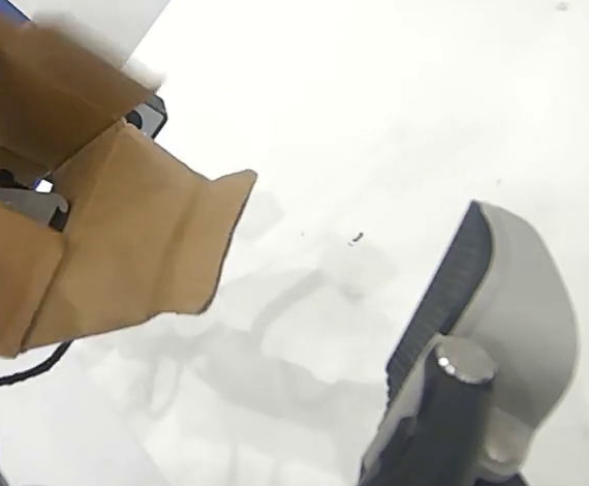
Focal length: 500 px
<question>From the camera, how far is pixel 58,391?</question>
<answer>around 0.42 m</answer>
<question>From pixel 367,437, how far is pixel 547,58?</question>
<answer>around 0.26 m</answer>
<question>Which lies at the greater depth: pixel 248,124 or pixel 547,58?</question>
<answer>pixel 248,124</answer>
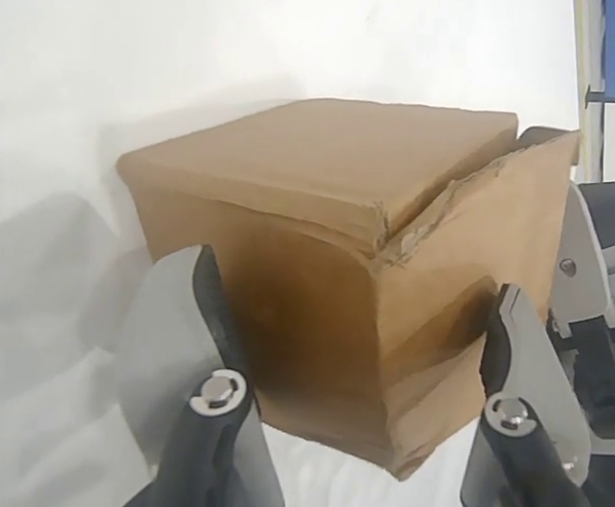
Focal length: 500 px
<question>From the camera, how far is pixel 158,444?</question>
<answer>around 0.10 m</answer>
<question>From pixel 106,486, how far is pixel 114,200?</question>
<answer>around 0.09 m</answer>
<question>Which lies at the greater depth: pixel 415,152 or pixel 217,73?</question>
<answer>pixel 217,73</answer>
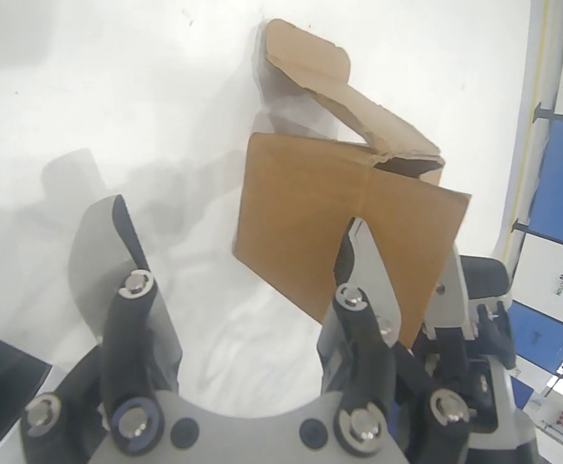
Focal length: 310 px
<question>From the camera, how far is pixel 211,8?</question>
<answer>around 0.14 m</answer>
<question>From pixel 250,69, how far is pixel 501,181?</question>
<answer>around 0.55 m</answer>
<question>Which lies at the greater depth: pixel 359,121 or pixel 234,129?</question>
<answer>pixel 234,129</answer>
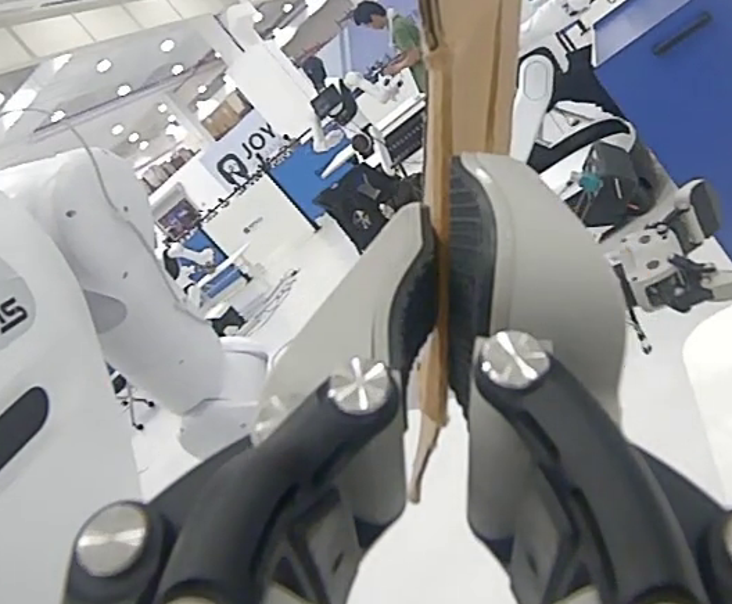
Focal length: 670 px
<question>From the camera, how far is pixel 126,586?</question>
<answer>around 0.07 m</answer>
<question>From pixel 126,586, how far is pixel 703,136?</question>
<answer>around 1.67 m</answer>
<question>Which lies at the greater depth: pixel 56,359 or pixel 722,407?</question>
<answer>pixel 722,407</answer>
